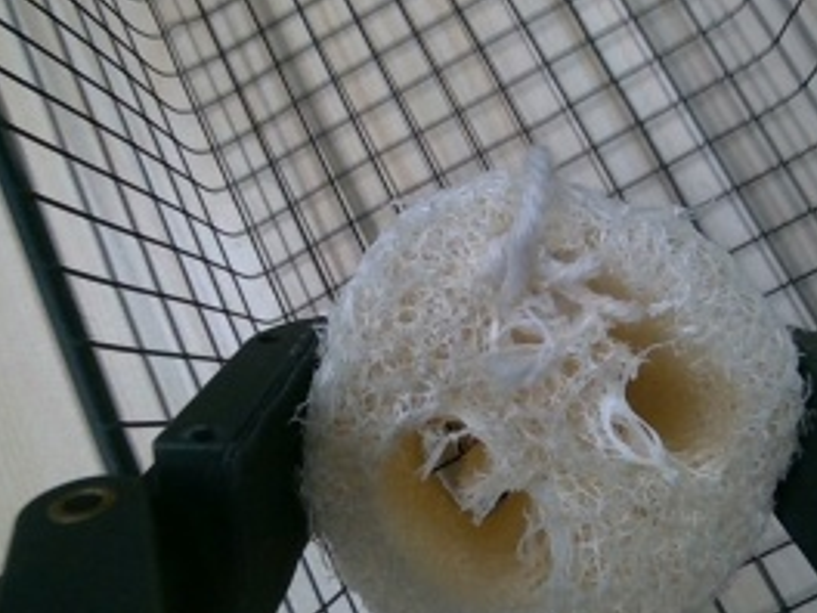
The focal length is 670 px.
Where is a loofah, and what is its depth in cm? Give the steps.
Location: (552, 413)
Edges: (327, 334), (761, 522)
Apparent size = √((761 − 327)² + (522 − 334)²) = 473 px
True size ≈ 4.9 cm
Depth = focal length × true size ÷ apparent size = 670 × 4.9 ÷ 473 = 6.9 cm
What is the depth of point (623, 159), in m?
0.17
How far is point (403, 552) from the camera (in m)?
0.07
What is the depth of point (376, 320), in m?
0.06
